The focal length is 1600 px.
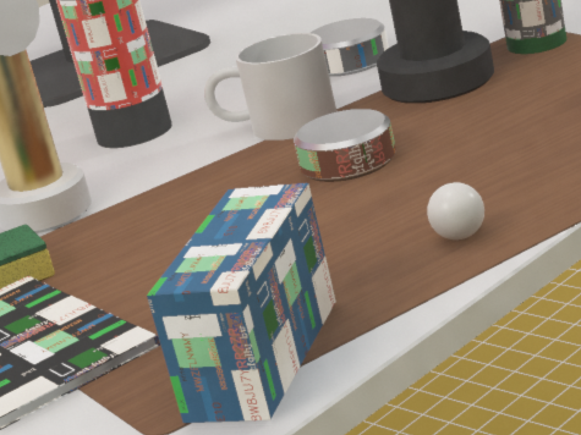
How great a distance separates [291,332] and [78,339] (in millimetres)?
185

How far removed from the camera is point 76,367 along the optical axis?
1117 millimetres

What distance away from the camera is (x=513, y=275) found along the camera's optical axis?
1.13 metres

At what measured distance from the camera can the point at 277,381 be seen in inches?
40.25

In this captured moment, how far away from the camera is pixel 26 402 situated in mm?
1084

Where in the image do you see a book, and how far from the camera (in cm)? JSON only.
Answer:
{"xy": [18, 350], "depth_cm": 116.3}

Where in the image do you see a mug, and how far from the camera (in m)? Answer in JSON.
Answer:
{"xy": [278, 84], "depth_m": 1.455}

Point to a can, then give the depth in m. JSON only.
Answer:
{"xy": [352, 45], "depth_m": 1.600}

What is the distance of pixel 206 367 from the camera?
1.00 m

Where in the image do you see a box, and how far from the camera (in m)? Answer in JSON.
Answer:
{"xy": [244, 304], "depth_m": 0.980}

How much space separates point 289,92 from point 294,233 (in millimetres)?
405

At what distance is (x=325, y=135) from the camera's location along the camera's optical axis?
4.466 ft

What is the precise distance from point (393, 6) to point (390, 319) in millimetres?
469

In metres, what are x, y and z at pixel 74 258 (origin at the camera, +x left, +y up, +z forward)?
(0.178, -0.034, 1.324)

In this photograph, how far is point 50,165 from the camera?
1.40 meters

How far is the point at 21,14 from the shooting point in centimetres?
134.4

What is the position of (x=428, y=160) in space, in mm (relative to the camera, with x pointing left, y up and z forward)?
(-117, 48, 1353)
